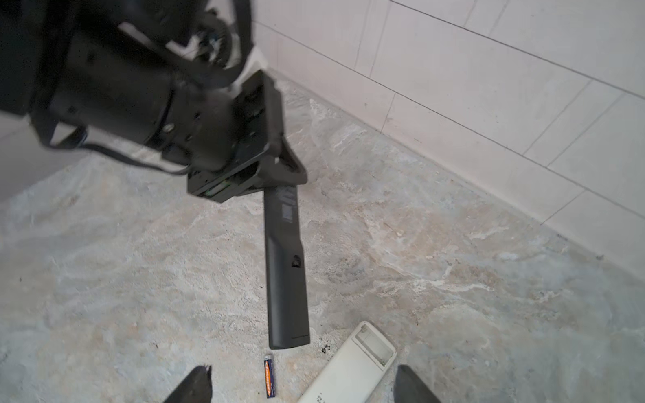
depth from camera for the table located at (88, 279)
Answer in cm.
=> Around 34.1 centimetres
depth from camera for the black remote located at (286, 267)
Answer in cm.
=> Around 23.1 centimetres
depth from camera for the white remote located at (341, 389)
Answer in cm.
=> Around 30.0 centimetres
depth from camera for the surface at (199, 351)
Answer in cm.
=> Around 31.2 centimetres
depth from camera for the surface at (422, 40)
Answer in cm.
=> Around 49.5 centimetres
